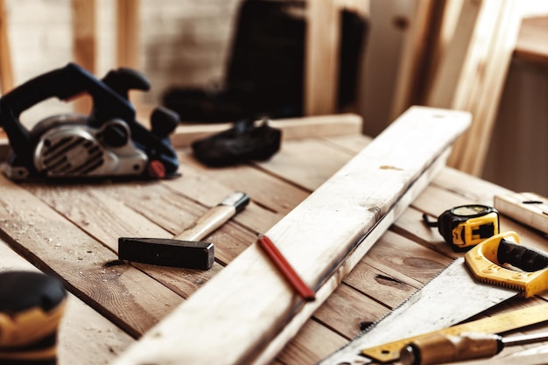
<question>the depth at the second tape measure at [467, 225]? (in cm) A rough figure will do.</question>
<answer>approximately 155 cm</answer>
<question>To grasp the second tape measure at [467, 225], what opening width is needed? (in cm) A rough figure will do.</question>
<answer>approximately 6 cm</answer>
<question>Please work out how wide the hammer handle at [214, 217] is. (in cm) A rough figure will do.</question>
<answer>approximately 3 cm</answer>
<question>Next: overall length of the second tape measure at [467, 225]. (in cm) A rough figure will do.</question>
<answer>approximately 10 cm</answer>
